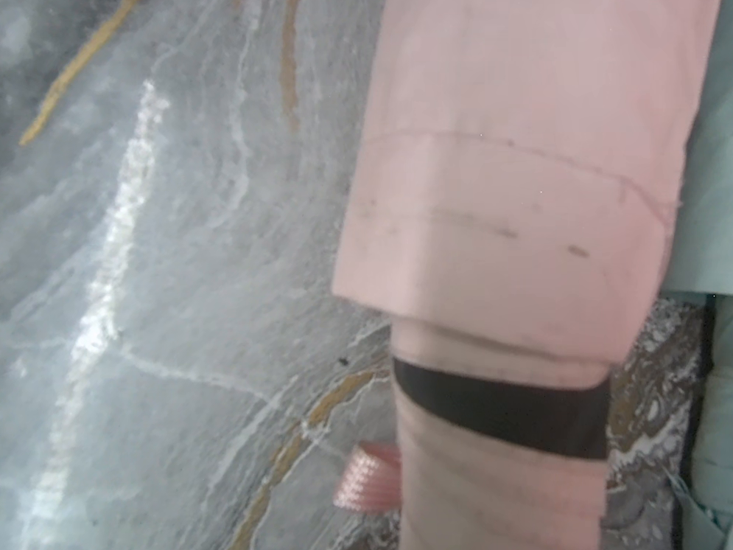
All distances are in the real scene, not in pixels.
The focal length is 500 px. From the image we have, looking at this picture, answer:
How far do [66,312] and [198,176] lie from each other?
0.03 m

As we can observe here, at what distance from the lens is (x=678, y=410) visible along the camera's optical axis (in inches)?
4.59

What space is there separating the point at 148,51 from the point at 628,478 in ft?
0.46

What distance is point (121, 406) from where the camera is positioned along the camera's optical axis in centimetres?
10.7

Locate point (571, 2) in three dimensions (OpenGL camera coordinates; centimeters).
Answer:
(2.8, 3.5, -6.5)

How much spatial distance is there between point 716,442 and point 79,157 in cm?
14.4

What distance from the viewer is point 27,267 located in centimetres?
10.8

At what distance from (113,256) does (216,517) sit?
0.05 metres

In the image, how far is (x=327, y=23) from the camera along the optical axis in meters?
0.12

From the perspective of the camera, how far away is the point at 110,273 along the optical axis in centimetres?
10.9

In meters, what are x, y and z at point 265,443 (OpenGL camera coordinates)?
(-0.019, -0.032, -0.108)

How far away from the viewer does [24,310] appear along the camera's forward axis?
0.11 m

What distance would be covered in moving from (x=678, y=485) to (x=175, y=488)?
0.11 meters

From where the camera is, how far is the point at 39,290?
108 mm

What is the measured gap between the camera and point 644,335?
0.12 meters

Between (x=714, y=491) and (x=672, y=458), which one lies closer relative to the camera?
(x=714, y=491)

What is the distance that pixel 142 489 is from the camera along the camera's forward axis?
0.346 feet

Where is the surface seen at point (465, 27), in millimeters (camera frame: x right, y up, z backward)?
(14, 31, -67)

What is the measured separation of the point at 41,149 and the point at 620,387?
13.3 cm
